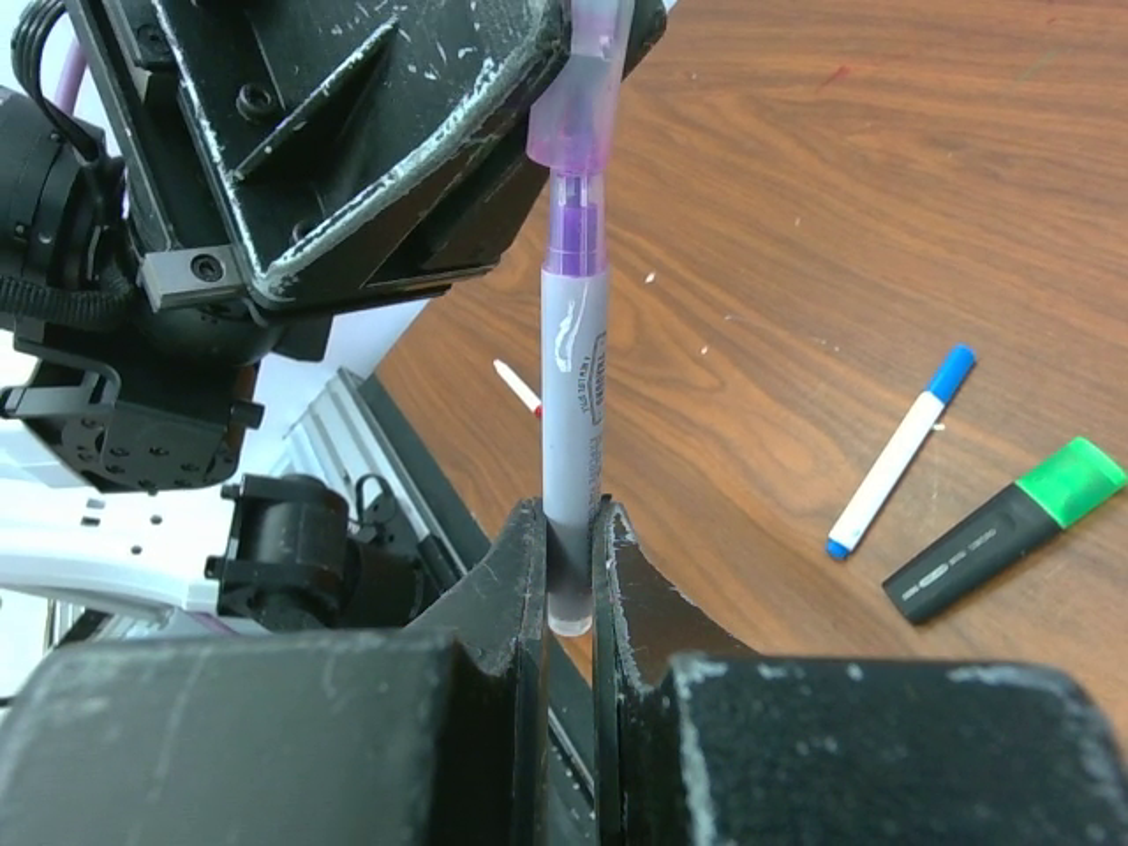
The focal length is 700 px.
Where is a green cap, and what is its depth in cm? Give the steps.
Pixel: (1070, 482)
Opposite edges: (1054, 455), (1092, 508)
Size in pixels = √((1092 - 1054)² + (508 - 455)²) = 65 px
True size ≈ 2.5 cm
Distance = focal length × true size / size in pixels = 700 × 2.5 / 65 = 26.9 cm
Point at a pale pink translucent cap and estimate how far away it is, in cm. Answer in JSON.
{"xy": [591, 80], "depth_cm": 9.1}
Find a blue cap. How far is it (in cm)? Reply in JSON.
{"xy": [952, 372], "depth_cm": 34.1}
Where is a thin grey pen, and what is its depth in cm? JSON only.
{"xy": [573, 397], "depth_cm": 11.4}
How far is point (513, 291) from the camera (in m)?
0.60
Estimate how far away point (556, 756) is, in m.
0.39
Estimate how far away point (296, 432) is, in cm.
70.8
